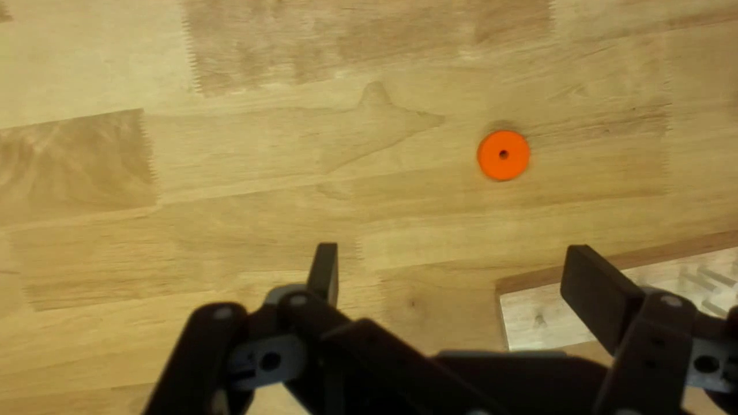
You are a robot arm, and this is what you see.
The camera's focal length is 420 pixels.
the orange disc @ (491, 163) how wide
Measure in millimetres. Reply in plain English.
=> The orange disc @ (491, 163) has a width of 40 millimetres.
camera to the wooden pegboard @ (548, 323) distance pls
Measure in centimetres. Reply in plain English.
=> In this image, the depth of the wooden pegboard @ (548, 323) is roughly 35 centimetres.
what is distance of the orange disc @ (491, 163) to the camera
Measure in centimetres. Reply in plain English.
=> From the viewpoint of this photo, the orange disc @ (491, 163) is 33 centimetres away.
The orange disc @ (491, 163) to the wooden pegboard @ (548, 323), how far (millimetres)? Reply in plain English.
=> The orange disc @ (491, 163) and the wooden pegboard @ (548, 323) are 141 millimetres apart.
